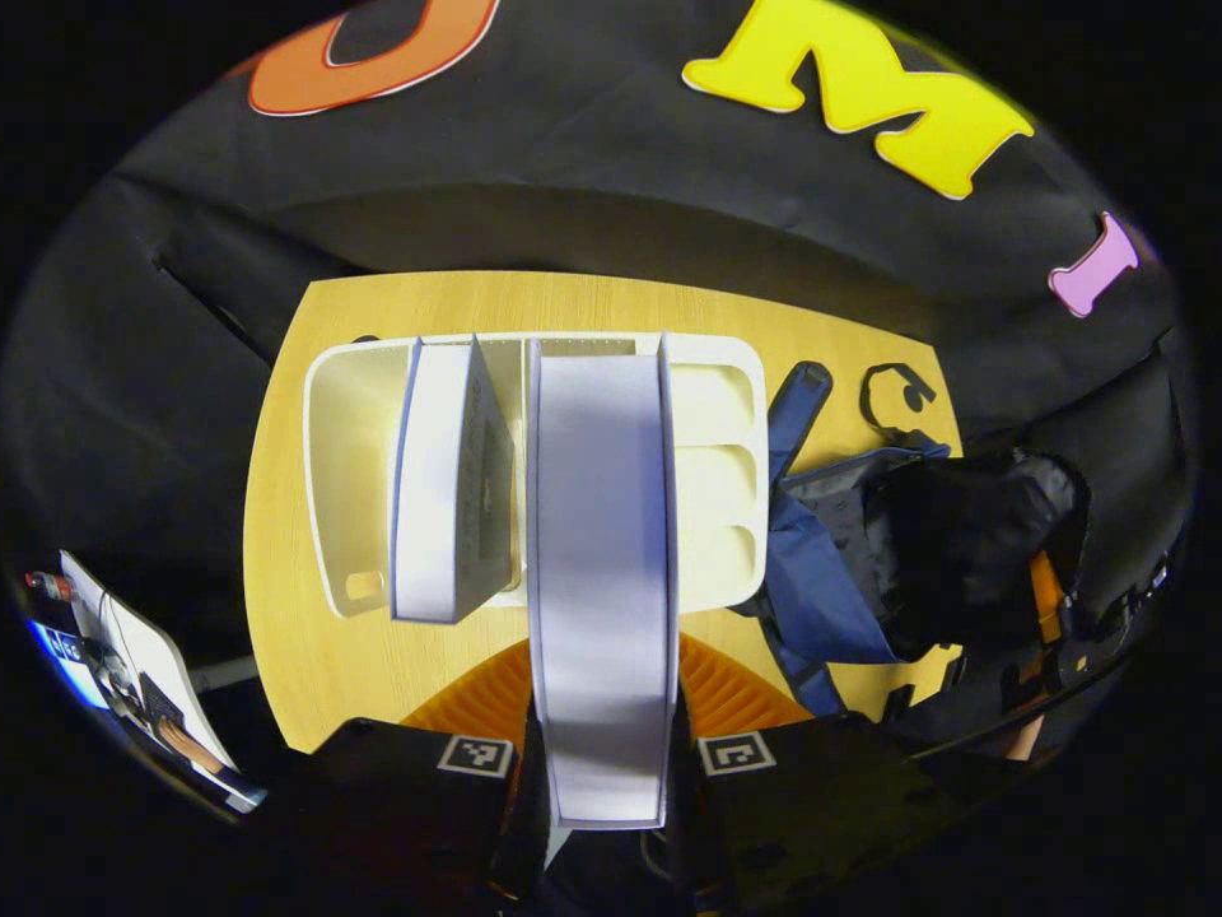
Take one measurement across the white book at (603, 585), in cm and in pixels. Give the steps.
Actual size ≈ 4.1 cm
Endpoints: (528, 585), (676, 585)
Apparent size = 676 - 528 = 148 px
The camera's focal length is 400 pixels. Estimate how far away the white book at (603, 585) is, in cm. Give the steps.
Depth = focal length · actual size / apparent size = 400 · 4.1 / 148 = 11.1 cm
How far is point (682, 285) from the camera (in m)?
0.53
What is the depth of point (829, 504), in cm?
43.7
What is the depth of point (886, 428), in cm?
52.0
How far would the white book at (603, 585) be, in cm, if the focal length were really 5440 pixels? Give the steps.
Depth = focal length · actual size / apparent size = 5440 · 4.1 / 148 = 150.7 cm
